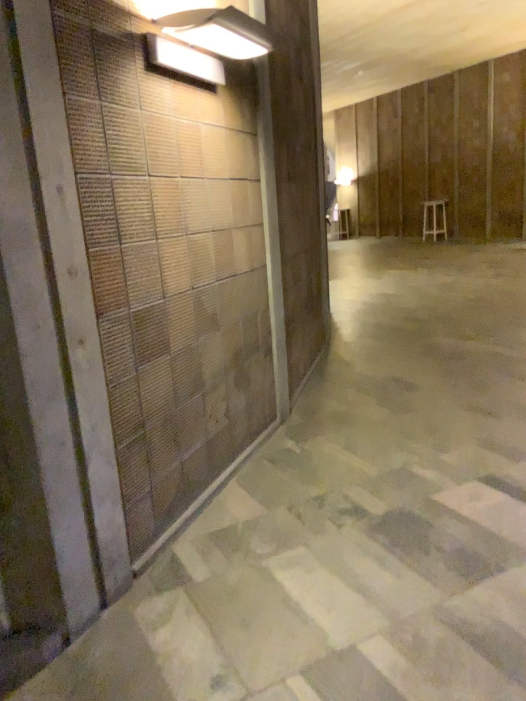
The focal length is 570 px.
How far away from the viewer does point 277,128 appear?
407cm

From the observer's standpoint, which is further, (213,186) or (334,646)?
(213,186)

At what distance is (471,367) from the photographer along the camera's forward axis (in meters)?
4.78

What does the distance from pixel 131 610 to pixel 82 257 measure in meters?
1.30

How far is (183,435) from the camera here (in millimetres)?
2646

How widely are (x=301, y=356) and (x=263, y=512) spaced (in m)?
2.04

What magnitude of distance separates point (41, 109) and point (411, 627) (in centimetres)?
207

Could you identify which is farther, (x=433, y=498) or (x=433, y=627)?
(x=433, y=498)

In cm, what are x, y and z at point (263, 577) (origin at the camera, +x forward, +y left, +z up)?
(226, 0, -93)

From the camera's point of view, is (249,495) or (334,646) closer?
(334,646)

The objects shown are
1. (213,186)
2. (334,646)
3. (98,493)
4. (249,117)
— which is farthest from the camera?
(249,117)

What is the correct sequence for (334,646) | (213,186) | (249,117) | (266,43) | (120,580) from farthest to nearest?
(249,117) → (213,186) → (266,43) → (120,580) → (334,646)

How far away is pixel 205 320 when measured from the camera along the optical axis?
2.82m

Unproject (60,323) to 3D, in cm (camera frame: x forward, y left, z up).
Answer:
(189, 66, 6)

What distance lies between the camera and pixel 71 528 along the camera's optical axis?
1.95 meters

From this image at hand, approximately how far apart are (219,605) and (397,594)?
0.66 meters

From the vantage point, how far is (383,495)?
9.31 ft

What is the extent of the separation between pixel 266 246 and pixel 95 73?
1.68 meters

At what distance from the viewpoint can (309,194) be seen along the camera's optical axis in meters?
4.93

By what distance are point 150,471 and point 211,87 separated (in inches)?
73.7

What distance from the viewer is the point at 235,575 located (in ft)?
7.51

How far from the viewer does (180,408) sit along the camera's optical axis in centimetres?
261

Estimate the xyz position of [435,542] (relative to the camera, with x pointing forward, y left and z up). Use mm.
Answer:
(2430, -736, -845)
